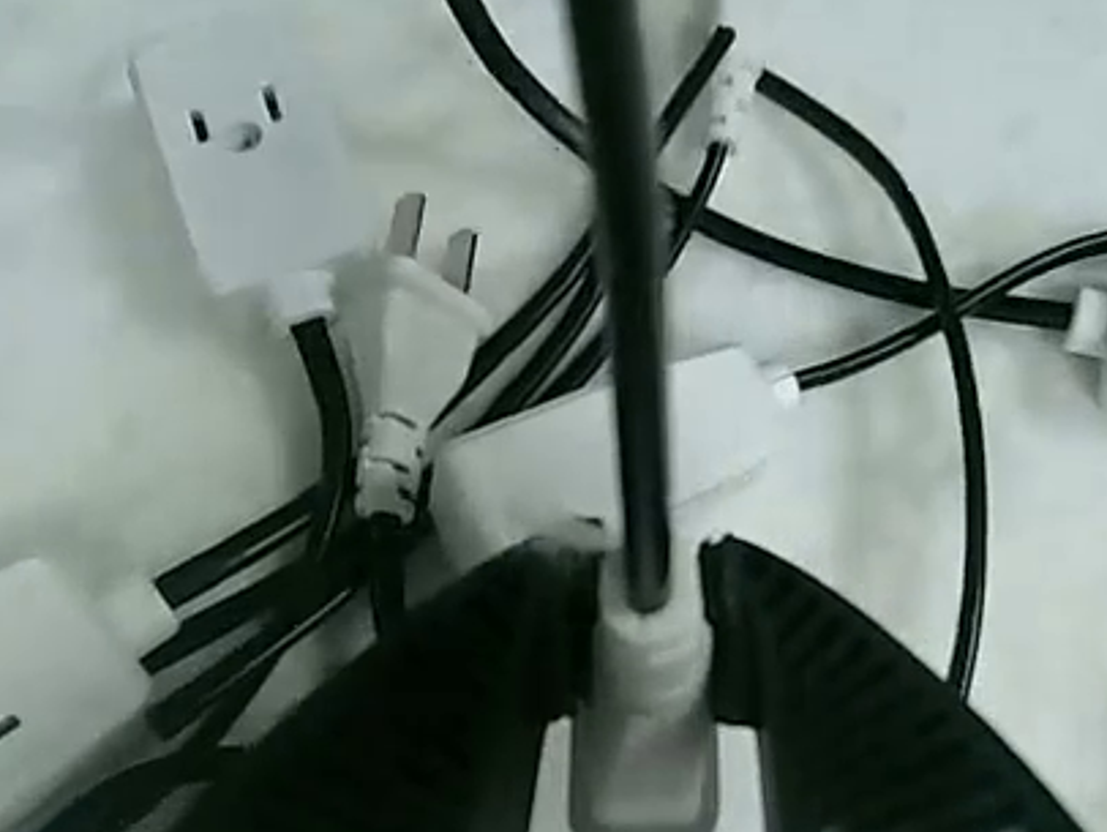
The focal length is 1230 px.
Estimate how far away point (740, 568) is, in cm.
13.2
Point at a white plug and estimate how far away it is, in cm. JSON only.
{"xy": [642, 751], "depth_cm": 12.1}
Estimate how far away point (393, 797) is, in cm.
9.3
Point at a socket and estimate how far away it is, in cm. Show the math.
Position in the image: (241, 165)
Opposite edges: (170, 181), (334, 122)
Apparent span = √((334 − 170)² + (181 − 122)²) = 174 px
Physical span ≈ 2.8 cm
Distance = focal length × physical span / apparent span = 1230 × 2.8 / 174 = 19.8 cm
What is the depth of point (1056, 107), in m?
0.239
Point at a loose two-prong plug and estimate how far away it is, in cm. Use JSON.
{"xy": [432, 301], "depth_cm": 19.7}
